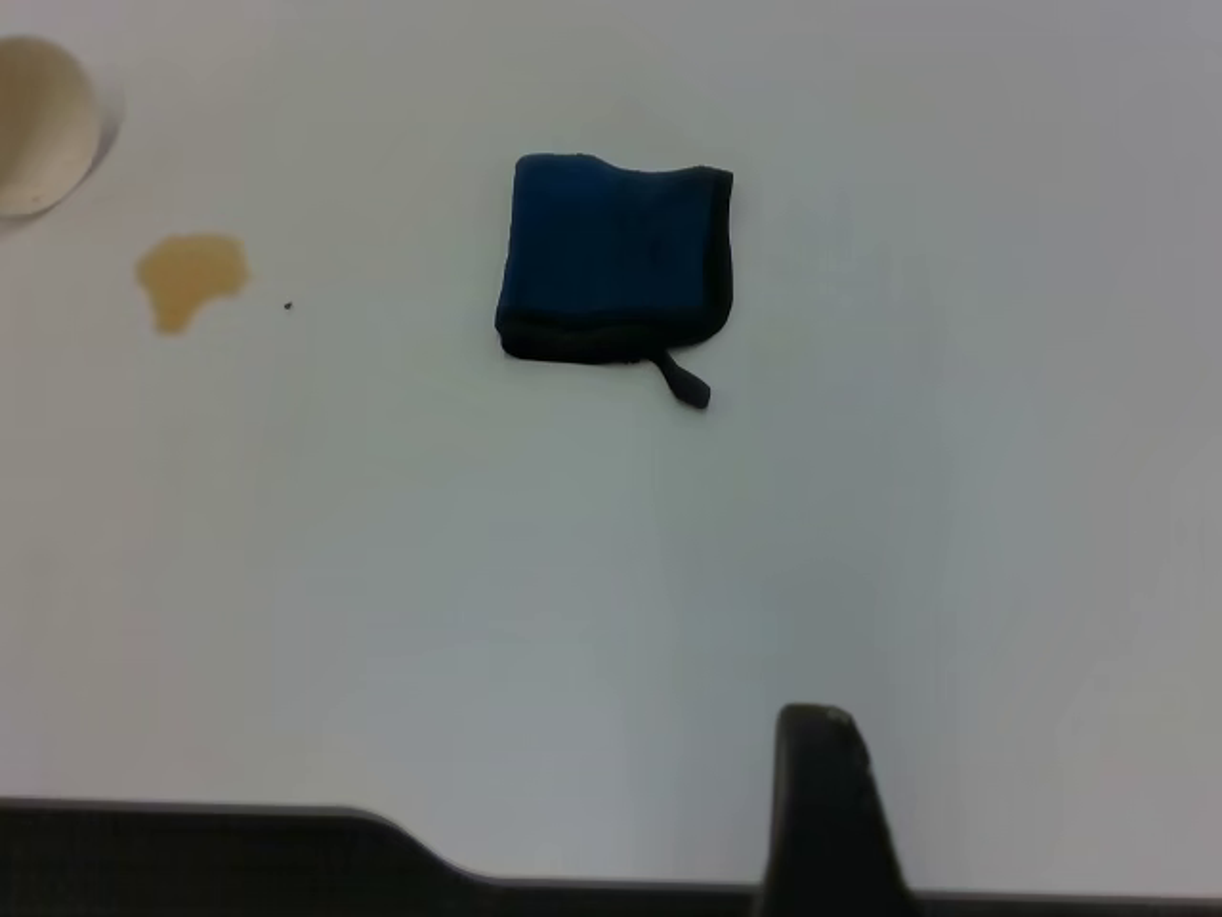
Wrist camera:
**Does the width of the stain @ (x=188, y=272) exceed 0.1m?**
No.

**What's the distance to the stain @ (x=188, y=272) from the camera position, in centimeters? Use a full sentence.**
The depth of the stain @ (x=188, y=272) is 58.4cm.

